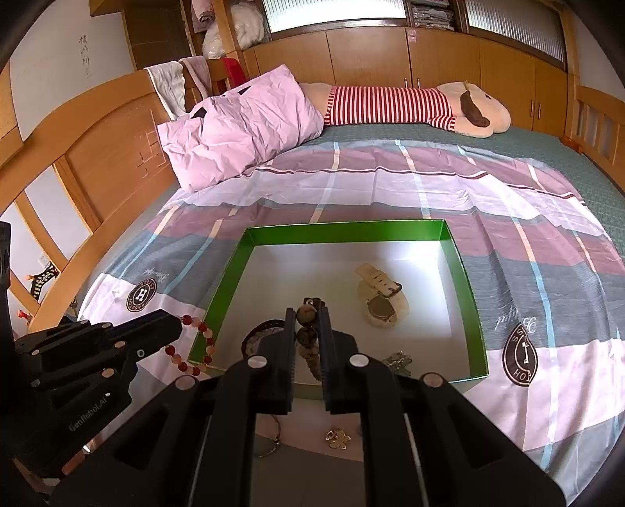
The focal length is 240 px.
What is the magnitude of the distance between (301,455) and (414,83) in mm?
1320

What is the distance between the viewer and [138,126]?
1.677ft

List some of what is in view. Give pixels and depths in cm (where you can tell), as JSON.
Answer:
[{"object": "cream-strapped wristwatch", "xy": [381, 298]}, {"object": "green-walled shallow box", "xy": [344, 230], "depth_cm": 30.7}, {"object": "red-and-white beaded bracelet", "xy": [194, 345]}]

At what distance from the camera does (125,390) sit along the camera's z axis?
7.2 cm

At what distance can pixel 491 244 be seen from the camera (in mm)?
294

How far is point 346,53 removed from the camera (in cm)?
82.4

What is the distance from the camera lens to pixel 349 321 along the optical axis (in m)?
0.278

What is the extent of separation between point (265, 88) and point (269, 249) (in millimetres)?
637

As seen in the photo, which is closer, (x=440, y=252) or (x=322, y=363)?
(x=322, y=363)

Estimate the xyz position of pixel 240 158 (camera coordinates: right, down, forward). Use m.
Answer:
(-0.194, -0.278, 0.636)

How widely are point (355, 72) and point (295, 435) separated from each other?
1280 millimetres

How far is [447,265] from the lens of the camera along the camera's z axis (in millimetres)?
261

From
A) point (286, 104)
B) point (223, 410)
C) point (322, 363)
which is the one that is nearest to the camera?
point (223, 410)

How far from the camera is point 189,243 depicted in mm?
458

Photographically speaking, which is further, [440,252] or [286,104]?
[286,104]

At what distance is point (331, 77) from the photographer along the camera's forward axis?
36.70 inches

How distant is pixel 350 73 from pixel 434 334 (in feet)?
3.818

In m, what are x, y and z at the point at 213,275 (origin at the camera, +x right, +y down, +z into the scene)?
(-0.157, 0.035, 0.379)
